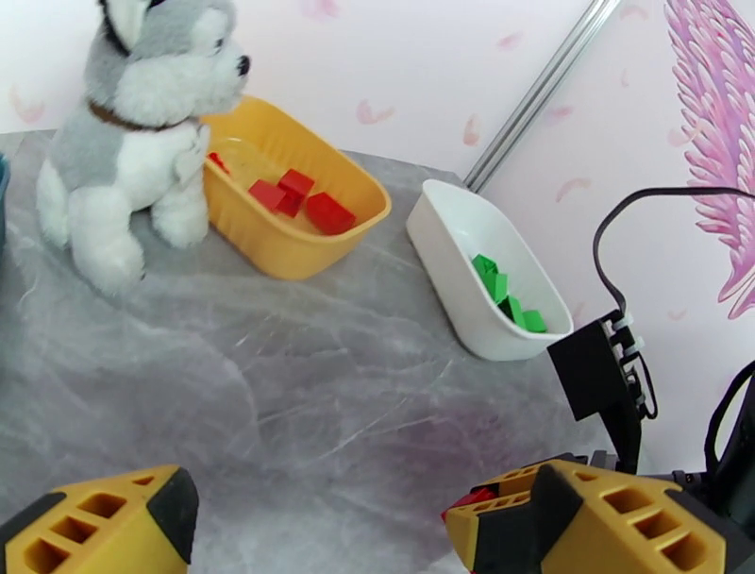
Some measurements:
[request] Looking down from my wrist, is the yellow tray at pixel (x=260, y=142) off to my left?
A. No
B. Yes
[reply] B
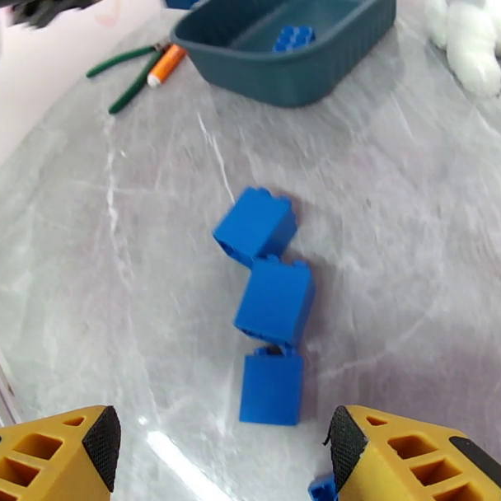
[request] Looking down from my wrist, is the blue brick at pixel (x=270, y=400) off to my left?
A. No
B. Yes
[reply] A
